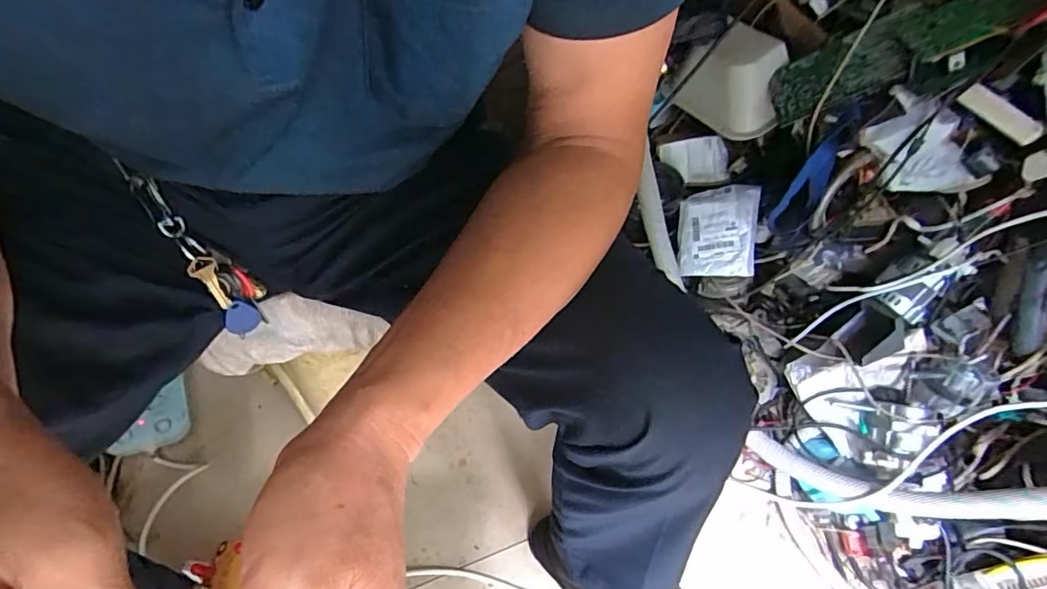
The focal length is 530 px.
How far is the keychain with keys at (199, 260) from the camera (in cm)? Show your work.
Edges: (124, 164), (241, 336)
Real size ≈ 17.3 cm
Apparent size = √((241 − 124)² + (336 − 164)²) = 208 px
Distance from the camera = focal length × real size / apparent size = 530 × 17.3 / 208 = 44.1 cm
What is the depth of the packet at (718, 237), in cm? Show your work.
Edges: (720, 187), (720, 278)
Real size ≈ 15.3 cm
Apparent size = 278 − 187 = 91 px
Distance from the camera = focal length × real size / apparent size = 530 × 15.3 / 91 = 89.1 cm
